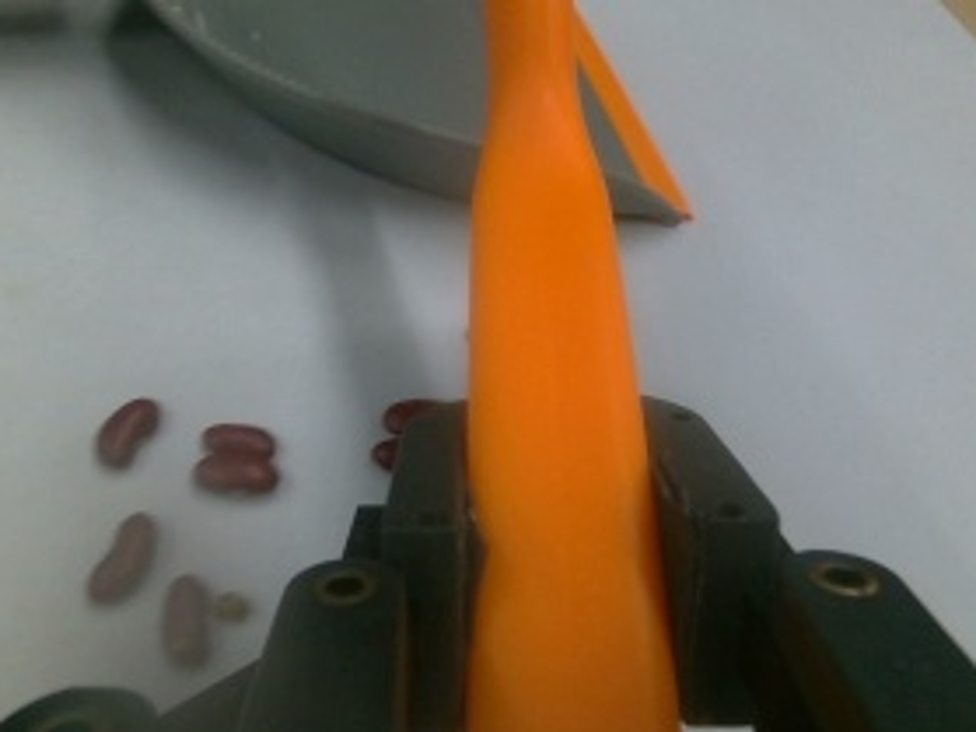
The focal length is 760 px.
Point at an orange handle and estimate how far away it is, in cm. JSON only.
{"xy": [575, 712], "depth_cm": 7.2}
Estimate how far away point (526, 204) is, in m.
0.096
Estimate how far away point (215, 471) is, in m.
0.150
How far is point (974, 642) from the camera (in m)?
0.164
